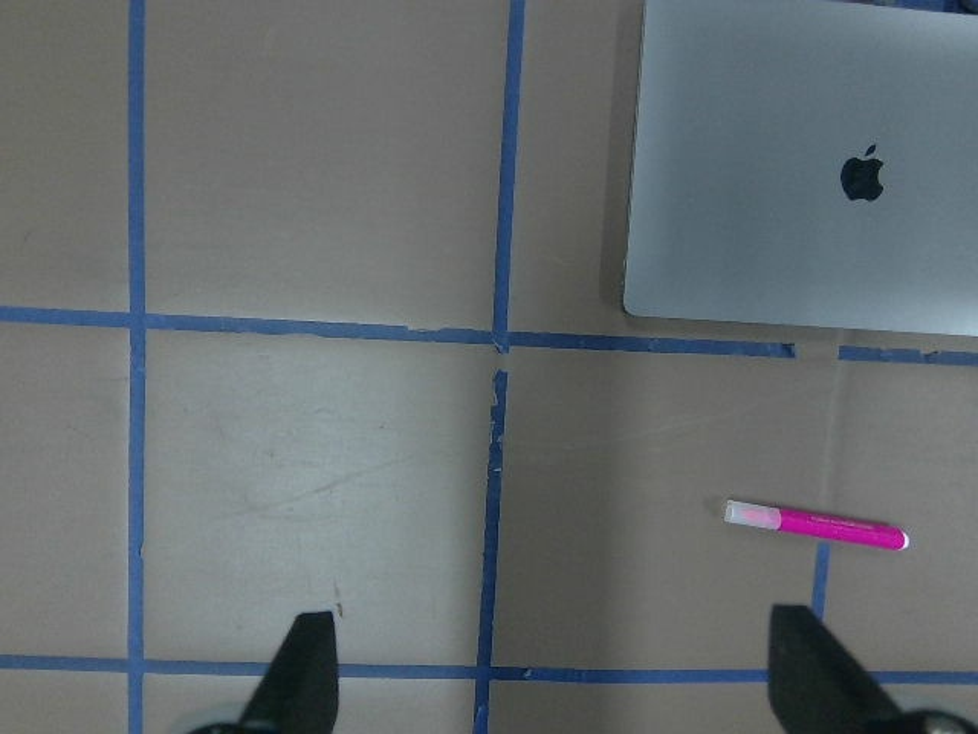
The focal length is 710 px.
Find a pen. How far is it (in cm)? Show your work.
Location: (816, 525)
Edge pixels: (725, 509), (909, 542)
Apparent size = sqrt((909 - 725)**2 + (542 - 509)**2) = 187 px
True size ~ 13.6 cm
Distance = focal length * true size / apparent size = 710 * 13.6 / 187 = 51.6 cm
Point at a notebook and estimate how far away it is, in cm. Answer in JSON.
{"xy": [809, 167], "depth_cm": 47.0}
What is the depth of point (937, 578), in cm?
51.9
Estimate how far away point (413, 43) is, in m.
0.453
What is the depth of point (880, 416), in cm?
50.3
